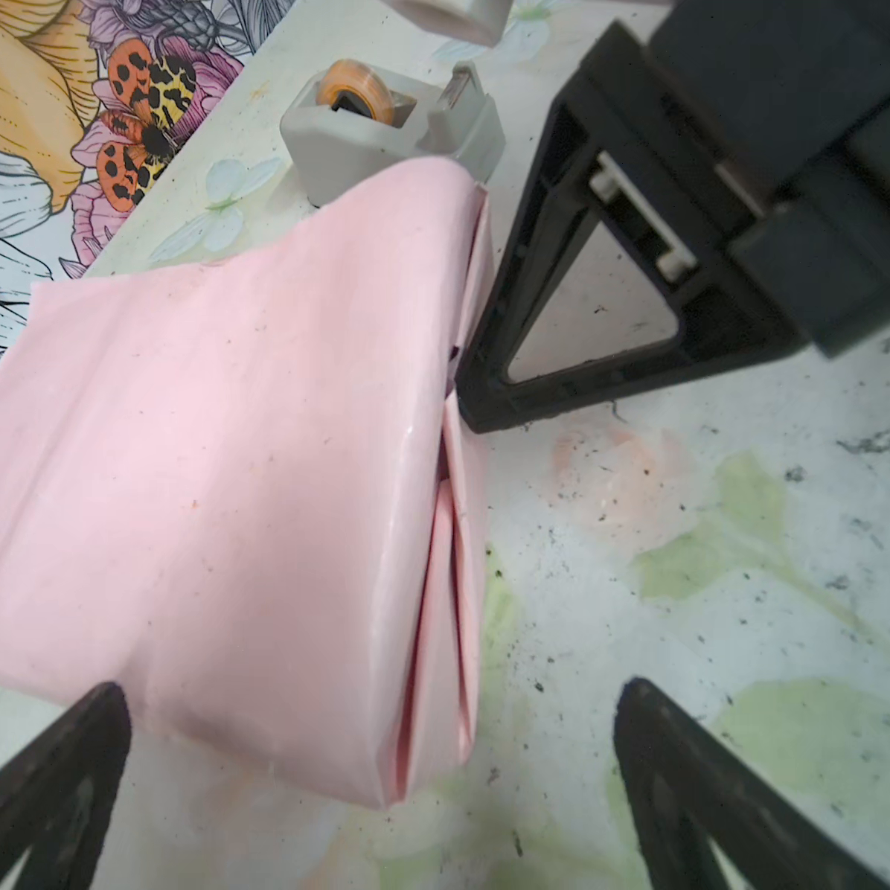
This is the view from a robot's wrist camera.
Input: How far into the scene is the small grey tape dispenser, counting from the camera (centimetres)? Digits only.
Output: 26.2
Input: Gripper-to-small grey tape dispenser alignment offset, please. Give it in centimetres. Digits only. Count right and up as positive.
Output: 1.2, 10.0
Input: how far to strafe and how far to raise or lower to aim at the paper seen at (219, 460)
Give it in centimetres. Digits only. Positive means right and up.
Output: -4.2, 1.7
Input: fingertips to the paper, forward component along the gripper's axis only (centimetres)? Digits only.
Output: 6.1
